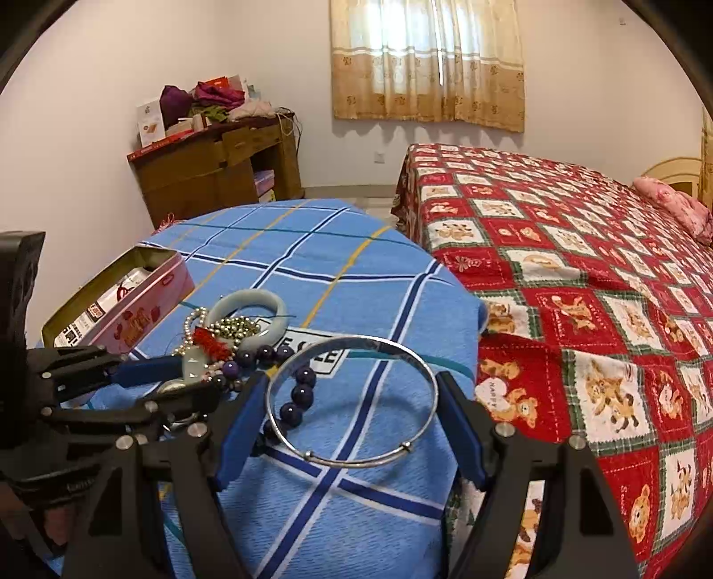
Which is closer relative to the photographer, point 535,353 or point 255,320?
point 535,353

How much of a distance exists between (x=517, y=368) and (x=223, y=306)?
0.798 feet

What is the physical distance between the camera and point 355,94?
1570 mm

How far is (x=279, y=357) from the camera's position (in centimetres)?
18.3

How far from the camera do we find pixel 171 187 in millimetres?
1085

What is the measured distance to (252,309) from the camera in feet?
0.78

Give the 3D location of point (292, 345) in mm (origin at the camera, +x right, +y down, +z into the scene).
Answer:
(-41, 31, 199)

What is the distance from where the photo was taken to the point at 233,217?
0.42 m

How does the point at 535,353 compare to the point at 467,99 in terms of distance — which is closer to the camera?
the point at 535,353

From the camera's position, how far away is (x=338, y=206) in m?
0.40

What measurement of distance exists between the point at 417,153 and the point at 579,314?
2.872 ft

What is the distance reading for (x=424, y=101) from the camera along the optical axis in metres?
1.52

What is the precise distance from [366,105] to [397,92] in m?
0.25

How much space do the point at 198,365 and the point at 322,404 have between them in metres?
0.09

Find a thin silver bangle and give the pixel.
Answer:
[352, 401]

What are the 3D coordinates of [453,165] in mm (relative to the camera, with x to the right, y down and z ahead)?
(306, -403, 680)

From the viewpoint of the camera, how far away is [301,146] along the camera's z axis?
1957mm
